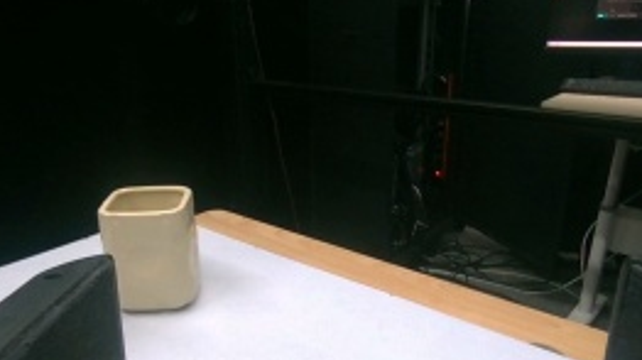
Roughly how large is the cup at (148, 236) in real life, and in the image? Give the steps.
Actual span: about 13.0 cm
Opposite edges: (145, 188), (153, 310)
Apparent span = sqrt((153 - 145)^2 + (310 - 188)^2) = 122 px
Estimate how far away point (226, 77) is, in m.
1.629
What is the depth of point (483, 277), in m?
2.049
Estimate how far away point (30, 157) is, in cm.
128.3
